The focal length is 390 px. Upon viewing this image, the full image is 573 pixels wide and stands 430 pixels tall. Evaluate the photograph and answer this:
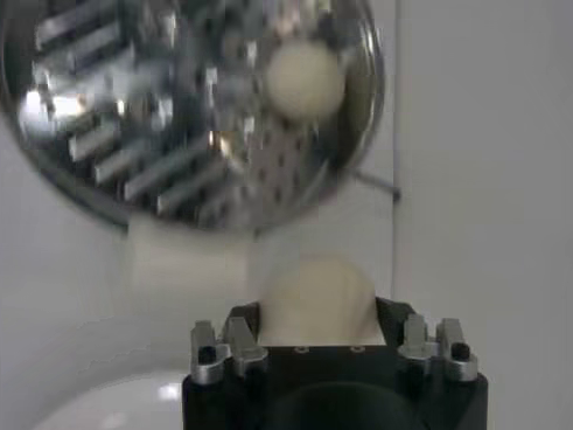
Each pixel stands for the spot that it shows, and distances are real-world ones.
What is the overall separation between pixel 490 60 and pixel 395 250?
276mm

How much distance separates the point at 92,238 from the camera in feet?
1.414

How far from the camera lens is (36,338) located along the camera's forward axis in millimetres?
397

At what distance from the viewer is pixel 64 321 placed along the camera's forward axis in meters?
0.408

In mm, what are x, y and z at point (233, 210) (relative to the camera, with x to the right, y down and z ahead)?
(-46, -4, 343)

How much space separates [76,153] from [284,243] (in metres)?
0.277

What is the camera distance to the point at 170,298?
450 millimetres

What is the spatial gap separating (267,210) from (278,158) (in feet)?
0.169

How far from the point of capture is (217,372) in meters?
0.147

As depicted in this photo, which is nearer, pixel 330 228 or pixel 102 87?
pixel 102 87

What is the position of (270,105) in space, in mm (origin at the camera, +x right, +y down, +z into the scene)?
(-15, -103, 370)

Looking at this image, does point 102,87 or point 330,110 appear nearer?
point 102,87

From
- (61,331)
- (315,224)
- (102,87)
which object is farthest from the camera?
(315,224)

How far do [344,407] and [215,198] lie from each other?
0.239m

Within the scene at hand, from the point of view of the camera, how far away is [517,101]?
405 mm

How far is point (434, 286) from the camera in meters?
0.476

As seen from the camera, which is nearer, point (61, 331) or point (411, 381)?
point (411, 381)

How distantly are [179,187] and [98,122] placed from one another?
0.078 meters

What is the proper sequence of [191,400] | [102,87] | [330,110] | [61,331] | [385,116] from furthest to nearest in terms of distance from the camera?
[385,116] → [61,331] → [330,110] → [102,87] → [191,400]

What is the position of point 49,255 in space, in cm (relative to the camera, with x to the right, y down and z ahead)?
(-24.7, 4.2, 41.4)

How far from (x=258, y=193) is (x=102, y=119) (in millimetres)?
138

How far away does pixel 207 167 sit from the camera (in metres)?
0.338

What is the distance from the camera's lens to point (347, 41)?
363 millimetres
